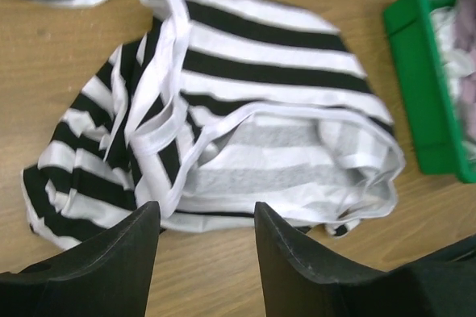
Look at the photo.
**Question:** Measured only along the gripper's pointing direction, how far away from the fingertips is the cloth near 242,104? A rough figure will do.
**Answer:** The cloth near 242,104 is 0.14 m ahead.

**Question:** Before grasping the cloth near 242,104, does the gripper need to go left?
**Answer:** No

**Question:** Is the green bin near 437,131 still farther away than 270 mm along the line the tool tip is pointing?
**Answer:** No

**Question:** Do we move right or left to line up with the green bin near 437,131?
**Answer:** Going by the photo, right.

